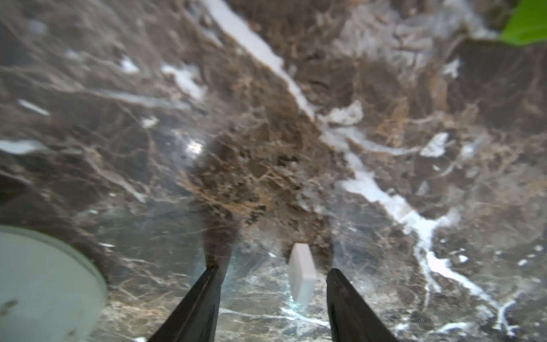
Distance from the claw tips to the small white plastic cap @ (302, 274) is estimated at 2.5 centimeters.
